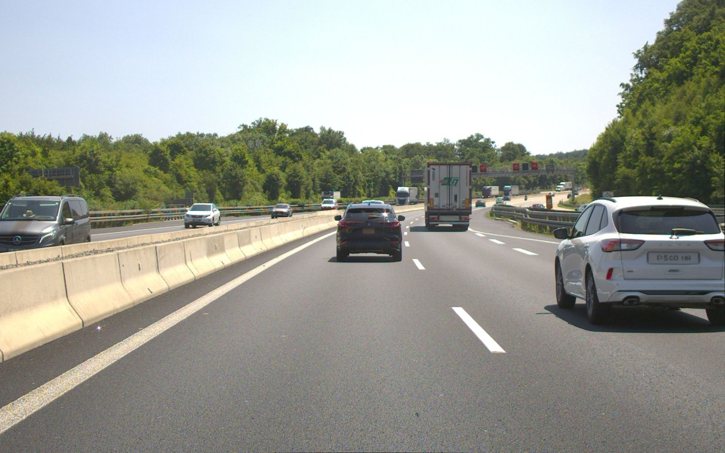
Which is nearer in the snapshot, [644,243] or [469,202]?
[644,243]

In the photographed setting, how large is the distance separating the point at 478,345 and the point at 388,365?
2.04 meters

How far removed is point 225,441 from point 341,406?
1694 millimetres

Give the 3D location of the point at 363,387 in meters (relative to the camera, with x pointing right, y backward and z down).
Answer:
(0.02, -10.80, 1.37)

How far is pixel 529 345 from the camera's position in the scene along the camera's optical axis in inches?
569

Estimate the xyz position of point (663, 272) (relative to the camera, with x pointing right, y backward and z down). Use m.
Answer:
(3.45, -14.71, 0.57)

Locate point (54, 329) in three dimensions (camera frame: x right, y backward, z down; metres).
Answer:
(-3.31, -14.04, 1.16)

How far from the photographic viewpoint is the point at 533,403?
10.1 m

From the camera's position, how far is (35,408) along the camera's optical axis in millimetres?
9633

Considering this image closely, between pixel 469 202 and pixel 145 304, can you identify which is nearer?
pixel 145 304

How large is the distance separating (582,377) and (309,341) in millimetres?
3806

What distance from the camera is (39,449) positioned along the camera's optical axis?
800 cm

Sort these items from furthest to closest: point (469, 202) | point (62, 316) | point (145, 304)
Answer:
point (469, 202)
point (145, 304)
point (62, 316)

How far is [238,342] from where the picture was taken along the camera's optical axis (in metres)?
14.2

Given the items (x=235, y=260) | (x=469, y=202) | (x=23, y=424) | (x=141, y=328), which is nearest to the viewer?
(x=23, y=424)

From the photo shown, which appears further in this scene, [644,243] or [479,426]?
[644,243]

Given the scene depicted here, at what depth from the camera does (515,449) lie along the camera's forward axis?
8.16m

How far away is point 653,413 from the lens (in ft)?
31.7

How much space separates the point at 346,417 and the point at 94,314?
7.50m

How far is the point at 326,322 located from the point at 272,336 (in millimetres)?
1990

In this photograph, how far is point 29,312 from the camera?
13556 mm

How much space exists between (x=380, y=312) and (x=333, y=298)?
263 cm

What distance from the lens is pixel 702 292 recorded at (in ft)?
47.9
